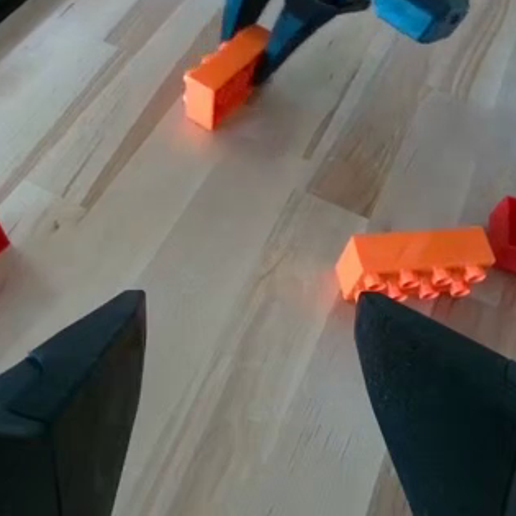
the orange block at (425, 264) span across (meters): 0.031
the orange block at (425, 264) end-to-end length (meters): 0.070
